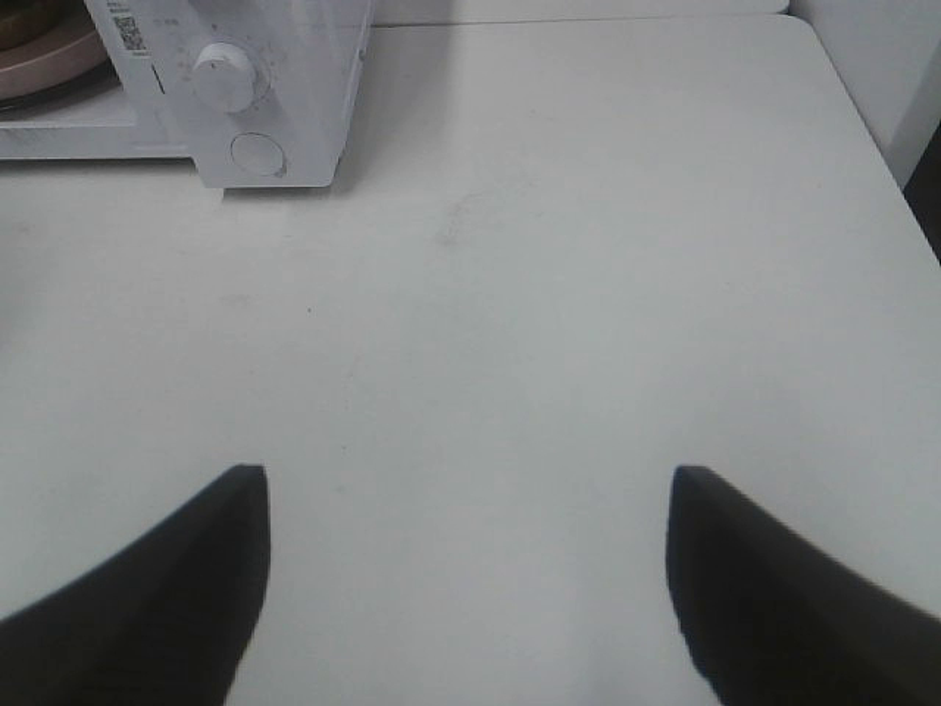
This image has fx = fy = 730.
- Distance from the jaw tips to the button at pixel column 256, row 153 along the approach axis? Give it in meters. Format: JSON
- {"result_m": 0.405}
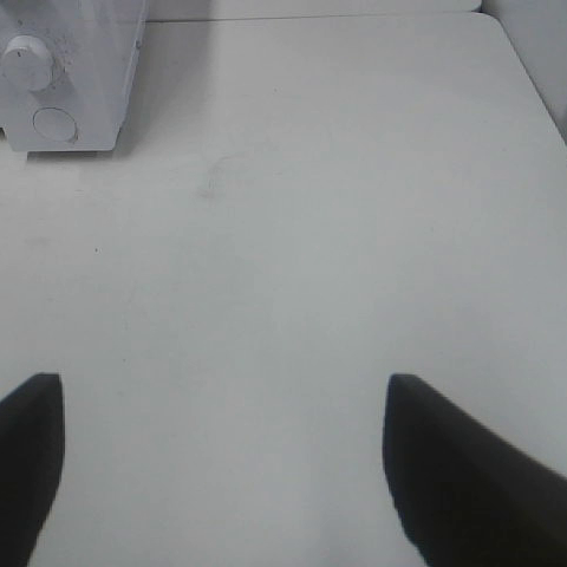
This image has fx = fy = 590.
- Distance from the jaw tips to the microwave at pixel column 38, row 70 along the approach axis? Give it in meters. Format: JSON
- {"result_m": 0.361}
